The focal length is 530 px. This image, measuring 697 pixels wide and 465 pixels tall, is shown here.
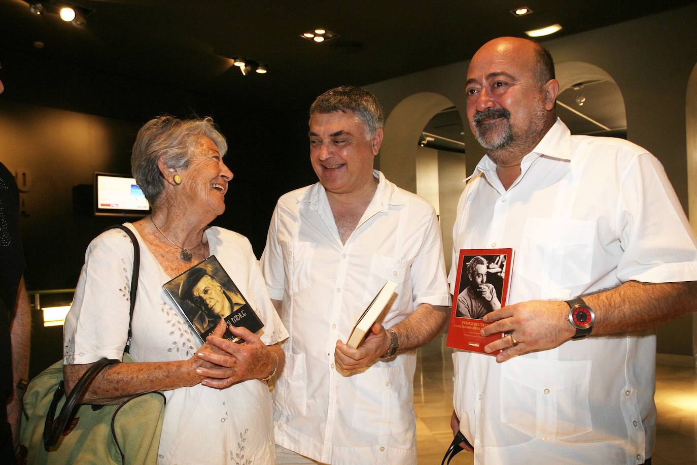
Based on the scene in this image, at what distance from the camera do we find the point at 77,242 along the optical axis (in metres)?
7.78

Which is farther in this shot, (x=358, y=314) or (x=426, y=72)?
(x=426, y=72)

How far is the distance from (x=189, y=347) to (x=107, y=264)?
0.35 meters

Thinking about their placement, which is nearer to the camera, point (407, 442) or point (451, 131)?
point (407, 442)

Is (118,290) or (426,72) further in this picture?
(426,72)

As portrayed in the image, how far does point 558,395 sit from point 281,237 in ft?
4.19

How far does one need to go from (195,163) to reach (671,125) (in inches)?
250

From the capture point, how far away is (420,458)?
148 inches

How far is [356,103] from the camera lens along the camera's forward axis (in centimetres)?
221

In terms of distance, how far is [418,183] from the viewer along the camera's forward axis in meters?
13.7

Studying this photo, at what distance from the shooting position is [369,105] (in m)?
2.25

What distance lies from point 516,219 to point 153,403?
4.16ft

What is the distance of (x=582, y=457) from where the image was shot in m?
1.60

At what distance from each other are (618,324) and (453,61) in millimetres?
6958

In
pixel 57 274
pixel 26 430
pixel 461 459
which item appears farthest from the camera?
pixel 57 274

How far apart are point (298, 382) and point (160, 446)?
64 centimetres

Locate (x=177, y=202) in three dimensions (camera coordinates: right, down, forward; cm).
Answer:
(-59, -10, 182)

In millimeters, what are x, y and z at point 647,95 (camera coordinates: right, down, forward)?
(3666, -1676, 6484)

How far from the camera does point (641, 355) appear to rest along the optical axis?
65.9 inches

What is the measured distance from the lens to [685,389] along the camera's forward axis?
534 cm

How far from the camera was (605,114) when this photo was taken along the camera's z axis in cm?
1183

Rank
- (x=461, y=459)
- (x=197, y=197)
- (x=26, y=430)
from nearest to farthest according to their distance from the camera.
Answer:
(x=26, y=430) < (x=197, y=197) < (x=461, y=459)

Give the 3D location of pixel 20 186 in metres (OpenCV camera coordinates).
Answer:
(-4.49, -0.63, 7.24)
